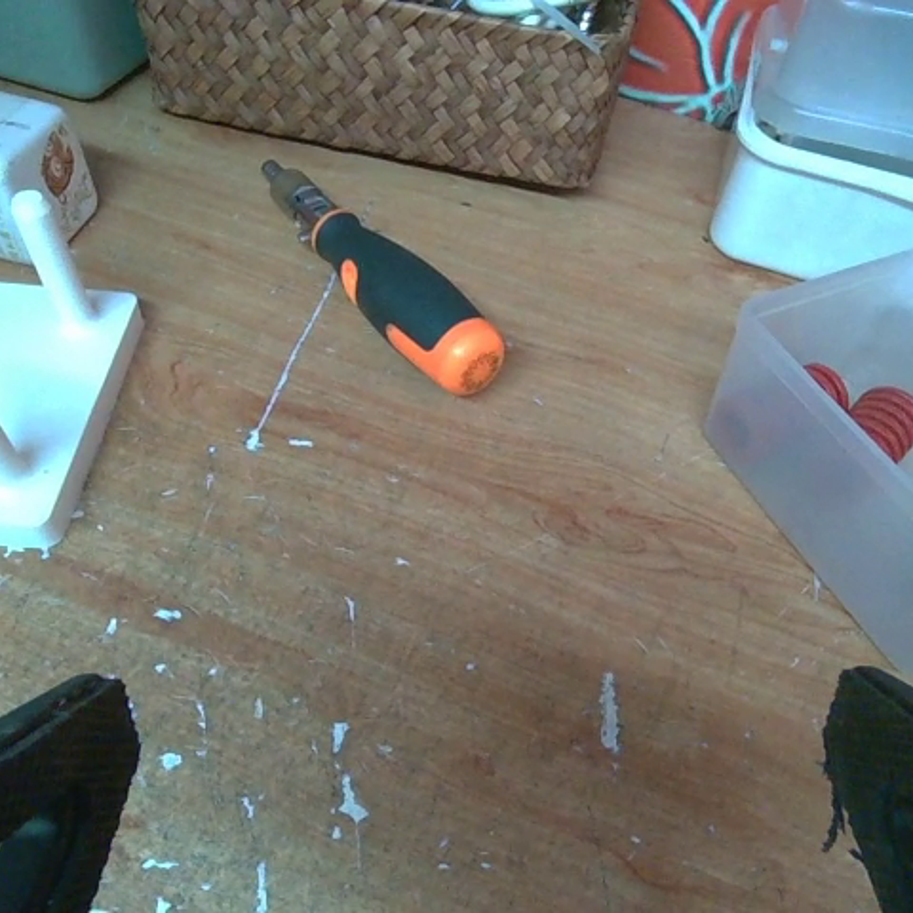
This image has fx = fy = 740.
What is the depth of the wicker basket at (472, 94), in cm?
41.6
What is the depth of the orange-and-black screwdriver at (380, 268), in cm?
33.0
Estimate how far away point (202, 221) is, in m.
0.380
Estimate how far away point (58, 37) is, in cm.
39.4
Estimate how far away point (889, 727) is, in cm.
8.1
